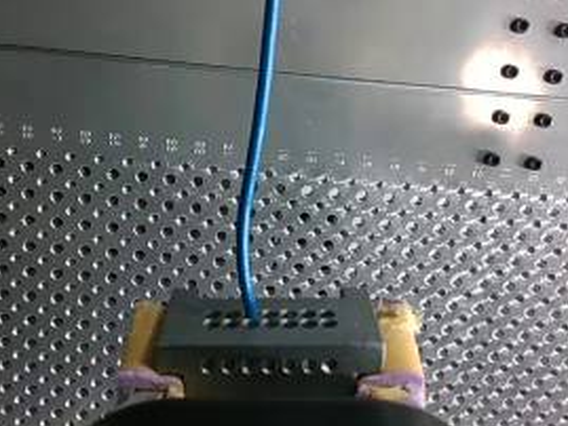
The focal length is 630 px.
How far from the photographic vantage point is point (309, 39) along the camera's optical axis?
41.5 centimetres

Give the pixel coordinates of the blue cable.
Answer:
[258, 152]

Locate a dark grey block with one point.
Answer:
(271, 342)

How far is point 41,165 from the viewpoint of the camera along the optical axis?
0.426 m

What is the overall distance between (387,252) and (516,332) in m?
0.119

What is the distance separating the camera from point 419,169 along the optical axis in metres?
0.442

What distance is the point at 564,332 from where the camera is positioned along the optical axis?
483 millimetres

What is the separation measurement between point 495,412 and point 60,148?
38.2 cm

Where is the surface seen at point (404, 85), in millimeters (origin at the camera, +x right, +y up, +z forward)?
(79, 84, 426)

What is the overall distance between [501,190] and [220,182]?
0.641 ft

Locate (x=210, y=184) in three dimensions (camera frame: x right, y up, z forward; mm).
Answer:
(-51, 20, 437)

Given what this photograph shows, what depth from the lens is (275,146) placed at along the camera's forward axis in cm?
43.2

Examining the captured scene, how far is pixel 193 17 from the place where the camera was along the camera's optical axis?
1.337 feet

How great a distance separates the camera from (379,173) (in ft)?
1.447

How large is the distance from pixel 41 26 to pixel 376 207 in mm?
251

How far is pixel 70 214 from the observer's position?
43.8 cm
